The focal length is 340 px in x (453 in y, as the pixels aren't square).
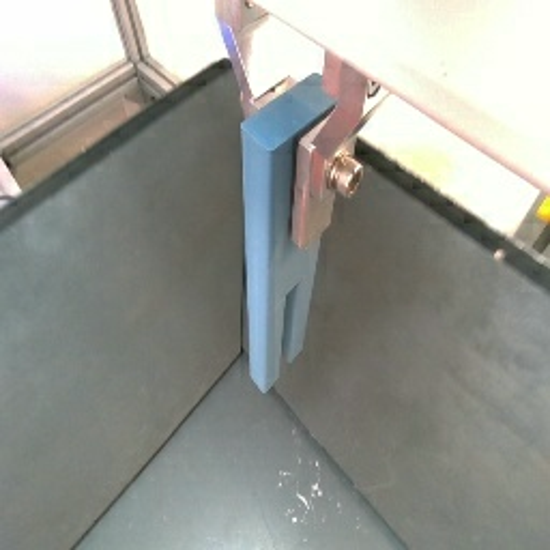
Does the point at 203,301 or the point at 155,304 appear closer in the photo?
the point at 155,304

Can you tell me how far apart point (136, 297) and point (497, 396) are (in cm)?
32.4

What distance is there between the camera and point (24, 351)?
0.943ft

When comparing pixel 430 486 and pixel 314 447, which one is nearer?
pixel 430 486

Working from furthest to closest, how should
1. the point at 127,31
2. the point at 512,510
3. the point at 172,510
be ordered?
the point at 127,31, the point at 172,510, the point at 512,510

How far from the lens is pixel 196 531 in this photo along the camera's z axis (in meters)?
0.319

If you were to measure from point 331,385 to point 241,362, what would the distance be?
112mm

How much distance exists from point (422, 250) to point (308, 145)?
214 mm

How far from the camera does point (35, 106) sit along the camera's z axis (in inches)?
26.91

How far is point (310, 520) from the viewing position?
31.9 centimetres

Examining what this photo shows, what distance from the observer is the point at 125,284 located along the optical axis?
12.87 inches

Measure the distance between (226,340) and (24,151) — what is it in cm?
57.5

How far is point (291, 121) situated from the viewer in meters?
0.120

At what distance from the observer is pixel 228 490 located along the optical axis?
334 millimetres

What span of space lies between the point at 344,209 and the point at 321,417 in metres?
0.158

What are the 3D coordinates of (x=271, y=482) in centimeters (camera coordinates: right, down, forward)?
(0.3, 15.4, 33.6)

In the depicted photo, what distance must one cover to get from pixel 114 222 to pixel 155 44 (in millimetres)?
535

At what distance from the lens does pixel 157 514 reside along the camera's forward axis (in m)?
0.327

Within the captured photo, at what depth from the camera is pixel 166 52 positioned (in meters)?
0.713

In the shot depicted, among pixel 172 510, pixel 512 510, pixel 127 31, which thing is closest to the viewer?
pixel 512 510

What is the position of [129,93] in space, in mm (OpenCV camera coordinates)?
(-322, -321, 776)

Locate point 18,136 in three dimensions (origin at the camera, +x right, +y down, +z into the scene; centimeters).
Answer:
(-48.8, -20.6, 64.9)

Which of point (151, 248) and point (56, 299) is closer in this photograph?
point (56, 299)
